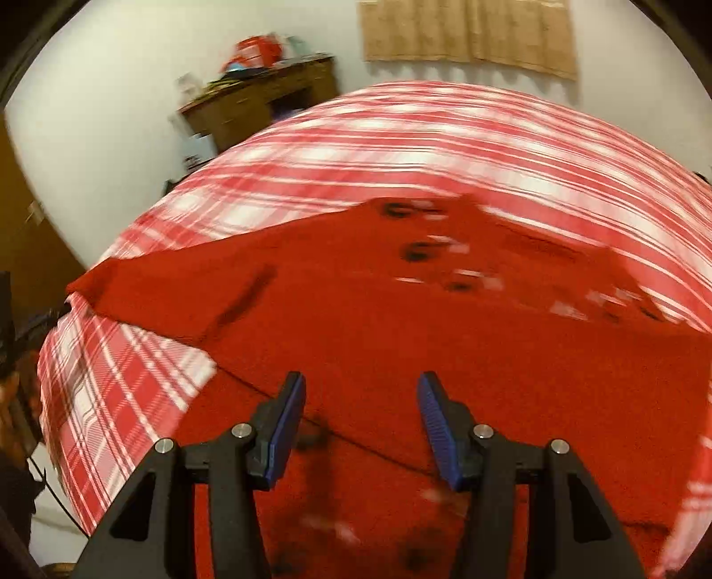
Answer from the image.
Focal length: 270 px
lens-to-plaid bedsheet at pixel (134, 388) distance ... 7.2 inches
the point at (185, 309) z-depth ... 8.9 inches
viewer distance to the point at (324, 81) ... 61.4 inches
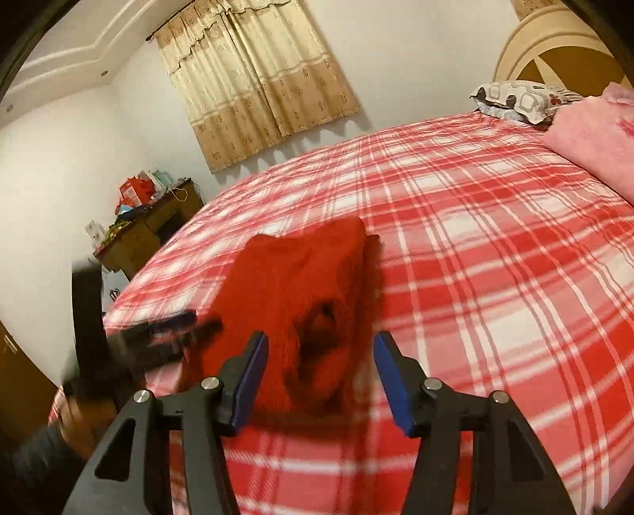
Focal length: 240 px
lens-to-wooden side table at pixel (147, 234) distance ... 62.4 inches
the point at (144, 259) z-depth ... 60.5 inches
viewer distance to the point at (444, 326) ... 7.1 inches
